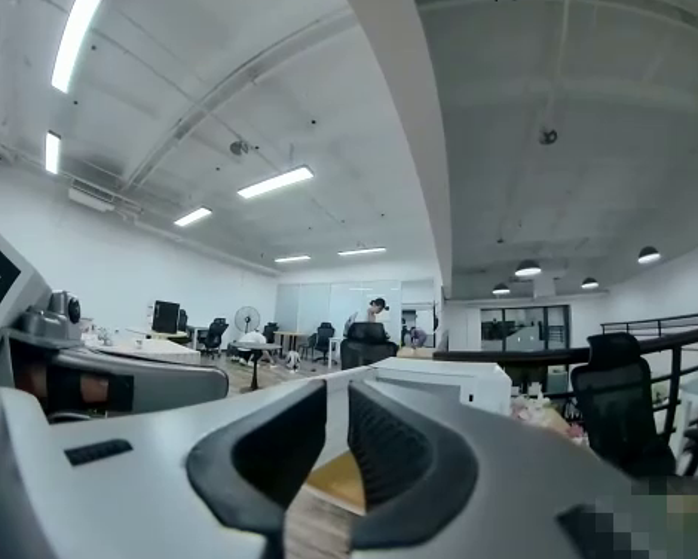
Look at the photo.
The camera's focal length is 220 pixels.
### Depth of the microwave seen at (443, 381) from the viewer?
61 cm from the camera.

### Pixel (374, 356) and pixel (336, 180): which is further from the camera?
I'd go with pixel (336, 180).

### Tell me the distance from the viewpoint to pixel (239, 131).
Estimated at 232 cm.

